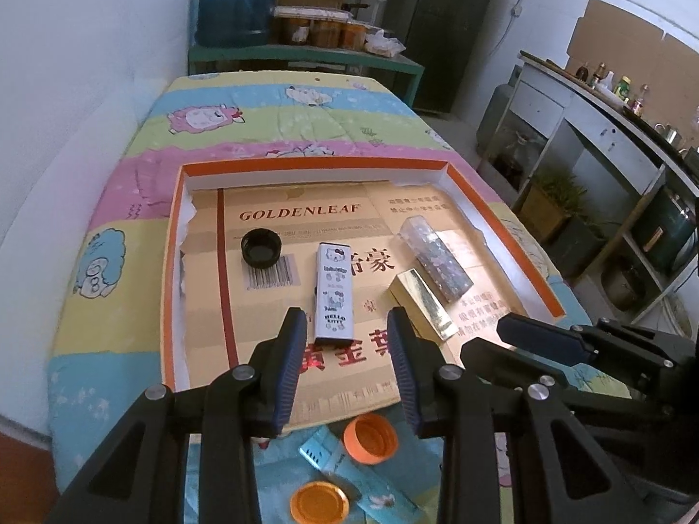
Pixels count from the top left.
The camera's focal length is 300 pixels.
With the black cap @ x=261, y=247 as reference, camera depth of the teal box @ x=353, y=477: closer.
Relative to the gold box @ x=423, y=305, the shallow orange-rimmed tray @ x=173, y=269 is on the left in the image.
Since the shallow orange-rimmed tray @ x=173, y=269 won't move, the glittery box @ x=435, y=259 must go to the left in the image to meet it.
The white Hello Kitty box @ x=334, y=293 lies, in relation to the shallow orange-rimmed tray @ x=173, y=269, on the right side of it in the image.
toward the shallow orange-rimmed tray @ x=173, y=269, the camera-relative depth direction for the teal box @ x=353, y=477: farther
